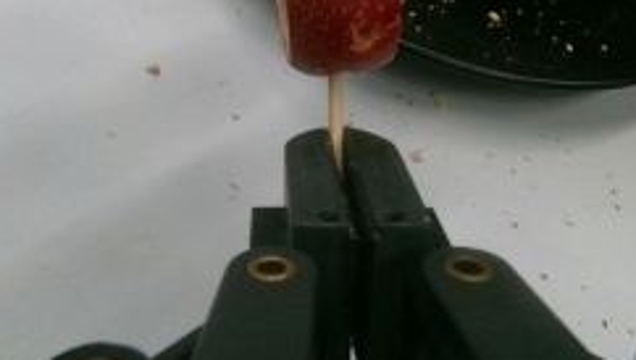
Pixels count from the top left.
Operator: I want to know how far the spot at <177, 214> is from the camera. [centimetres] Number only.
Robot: 15.6
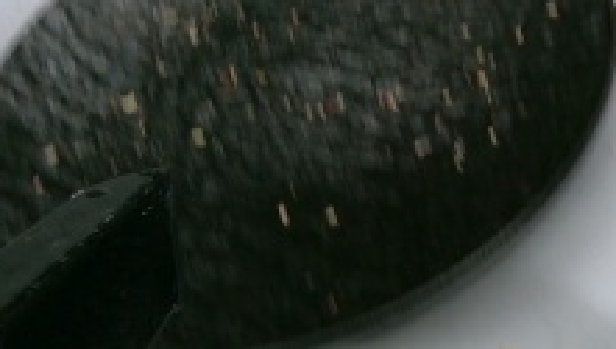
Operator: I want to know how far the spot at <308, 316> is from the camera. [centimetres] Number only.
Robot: 14.3
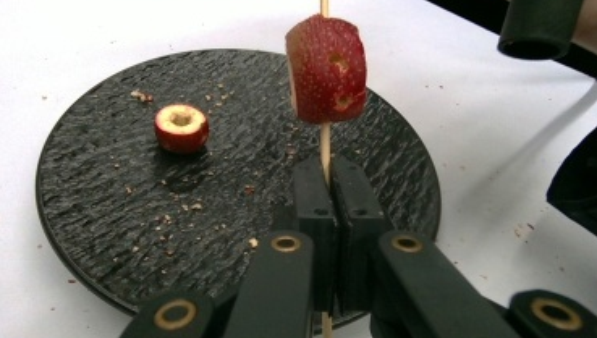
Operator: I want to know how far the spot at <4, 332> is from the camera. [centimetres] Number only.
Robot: 13.1
